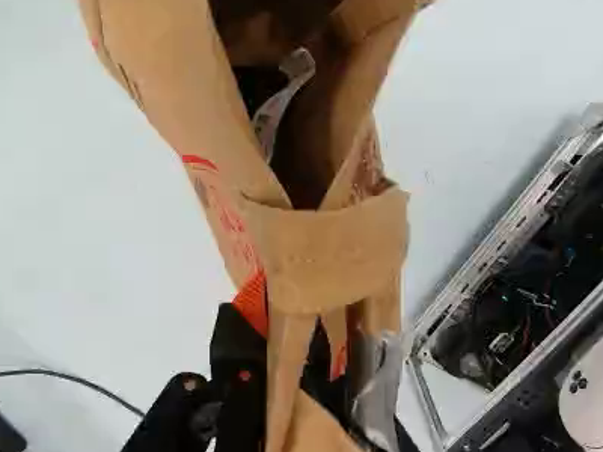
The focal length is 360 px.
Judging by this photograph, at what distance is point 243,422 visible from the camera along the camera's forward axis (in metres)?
0.108

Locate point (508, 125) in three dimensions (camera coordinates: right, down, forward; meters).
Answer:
(0.364, -0.178, 0.676)

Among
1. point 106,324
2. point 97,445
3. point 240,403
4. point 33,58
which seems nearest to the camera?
point 240,403

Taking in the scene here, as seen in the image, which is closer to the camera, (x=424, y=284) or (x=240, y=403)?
(x=240, y=403)

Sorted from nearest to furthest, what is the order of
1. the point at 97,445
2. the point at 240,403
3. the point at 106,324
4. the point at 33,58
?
the point at 240,403
the point at 33,58
the point at 106,324
the point at 97,445

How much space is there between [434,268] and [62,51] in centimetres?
84.8

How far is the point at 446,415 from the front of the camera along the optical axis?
89.1cm

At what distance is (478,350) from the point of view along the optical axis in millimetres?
671

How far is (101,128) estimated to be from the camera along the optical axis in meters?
0.686

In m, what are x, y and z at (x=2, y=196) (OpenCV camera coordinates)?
(-0.664, -0.066, 0.740)

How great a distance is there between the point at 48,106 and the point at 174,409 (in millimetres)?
786

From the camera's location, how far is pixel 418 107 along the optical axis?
66.5 centimetres

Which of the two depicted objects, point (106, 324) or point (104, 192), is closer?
point (104, 192)

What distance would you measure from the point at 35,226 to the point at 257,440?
88.3 centimetres

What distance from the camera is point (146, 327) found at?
83.7 cm

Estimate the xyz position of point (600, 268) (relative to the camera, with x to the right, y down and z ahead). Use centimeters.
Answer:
(45.7, 6.6, 58.9)

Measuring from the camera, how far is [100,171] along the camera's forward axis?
0.714 metres

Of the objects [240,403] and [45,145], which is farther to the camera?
[45,145]

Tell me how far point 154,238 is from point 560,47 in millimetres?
821

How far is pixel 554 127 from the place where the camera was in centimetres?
67.7

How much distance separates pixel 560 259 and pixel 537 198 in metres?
0.109

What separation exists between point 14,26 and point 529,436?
105.4 centimetres

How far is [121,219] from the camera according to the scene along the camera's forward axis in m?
0.748
